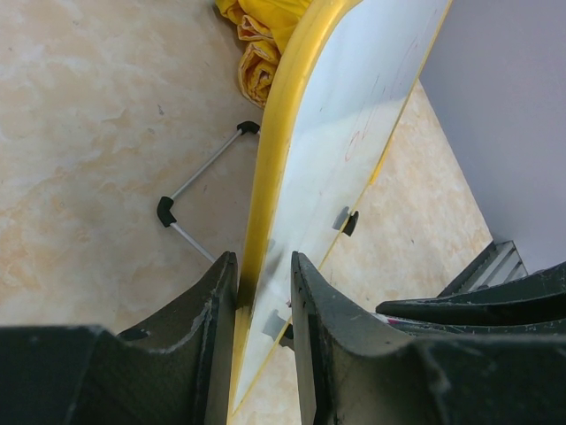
* **point (387, 273) vs point (308, 334) depth delta:** 39.9 centimetres.
* **farther from lens, point (504, 98) or point (206, 146):** Point (504, 98).
* **nearer of point (367, 329) and point (535, 295):** Point (367, 329).
* **range to point (472, 328):** 24.0 centimetres.
* **true distance point (387, 273) to point (308, 334):** 42.1 centimetres.
* **point (535, 295) to point (504, 98) straight line:** 63.4 centimetres.
* **point (367, 329) to point (206, 146) straight line:** 31.3 centimetres.
